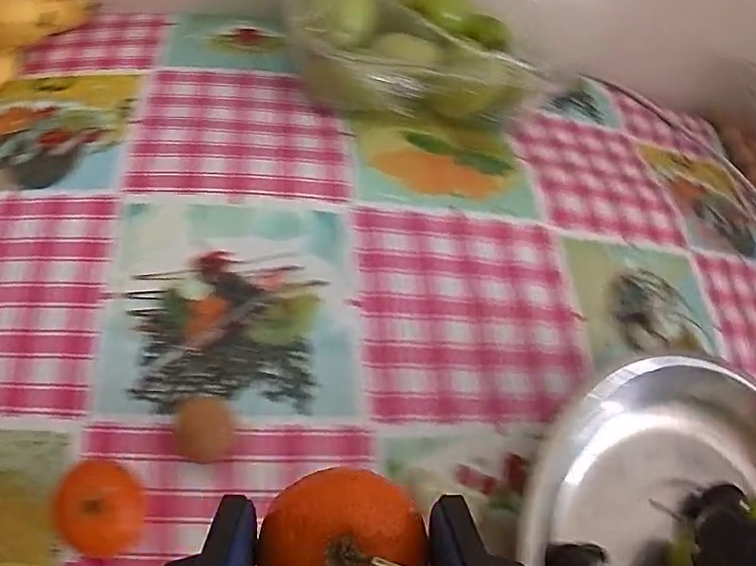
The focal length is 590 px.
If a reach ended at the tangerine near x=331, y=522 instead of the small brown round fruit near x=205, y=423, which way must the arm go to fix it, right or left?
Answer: Left
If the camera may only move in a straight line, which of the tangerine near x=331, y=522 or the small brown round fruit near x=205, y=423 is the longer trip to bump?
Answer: The small brown round fruit
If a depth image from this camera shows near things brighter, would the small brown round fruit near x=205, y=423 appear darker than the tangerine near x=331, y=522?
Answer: Yes
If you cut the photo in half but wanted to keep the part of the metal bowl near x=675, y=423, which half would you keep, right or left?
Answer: Right
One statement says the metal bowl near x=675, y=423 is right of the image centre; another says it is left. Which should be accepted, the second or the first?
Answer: The first
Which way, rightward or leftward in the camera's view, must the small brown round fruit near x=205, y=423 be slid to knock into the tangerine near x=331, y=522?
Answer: Rightward
